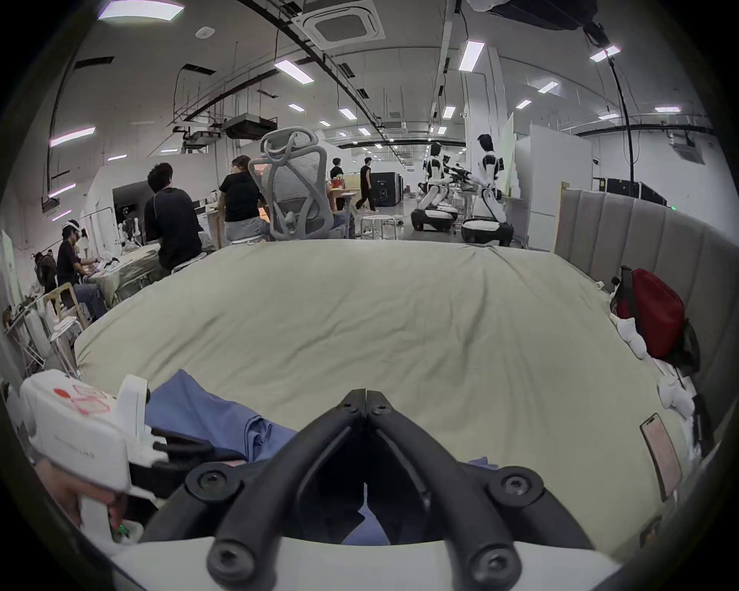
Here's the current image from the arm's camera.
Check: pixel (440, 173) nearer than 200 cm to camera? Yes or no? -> No.
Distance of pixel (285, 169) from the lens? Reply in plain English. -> Roughly 107.0 cm.
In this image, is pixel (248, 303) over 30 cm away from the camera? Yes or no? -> Yes.
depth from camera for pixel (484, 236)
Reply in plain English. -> 247.7 cm, roughly.
